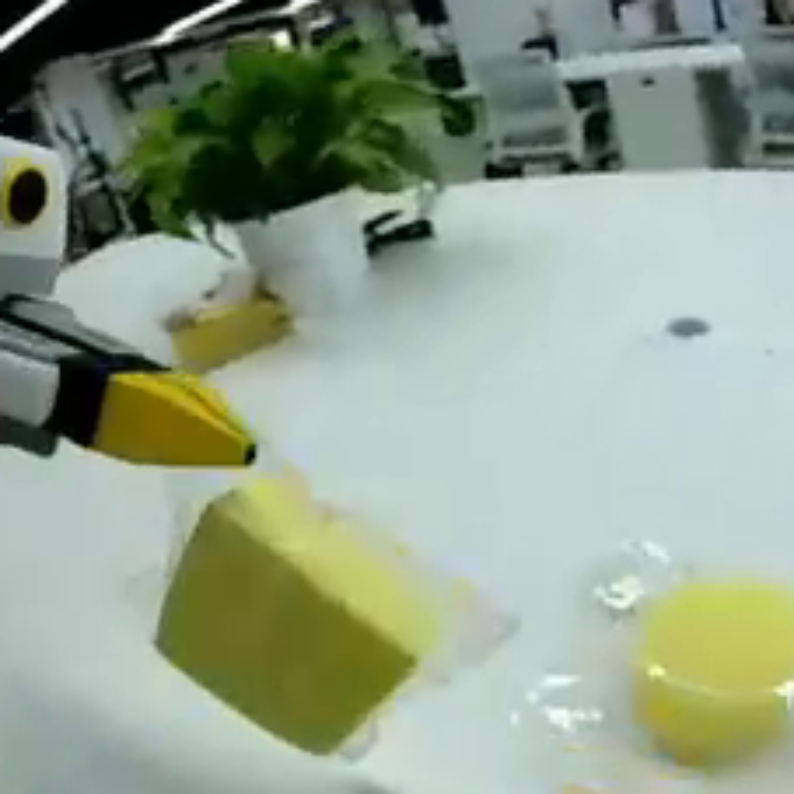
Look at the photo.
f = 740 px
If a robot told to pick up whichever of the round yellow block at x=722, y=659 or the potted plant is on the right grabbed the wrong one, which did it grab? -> The potted plant.
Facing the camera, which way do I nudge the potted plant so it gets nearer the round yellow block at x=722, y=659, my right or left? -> Left.
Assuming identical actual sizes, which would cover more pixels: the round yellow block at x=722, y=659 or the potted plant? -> The round yellow block.
